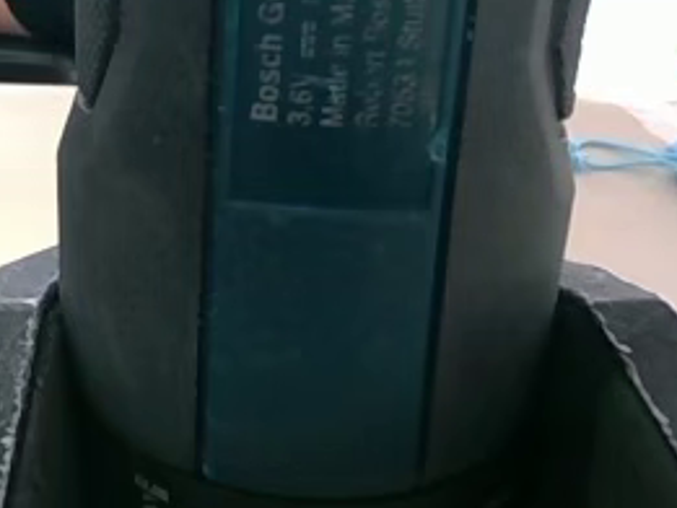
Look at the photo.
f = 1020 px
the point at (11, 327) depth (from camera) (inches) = 3
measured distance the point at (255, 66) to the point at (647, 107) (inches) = 34
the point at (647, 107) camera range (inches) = 34
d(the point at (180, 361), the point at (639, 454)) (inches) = 1
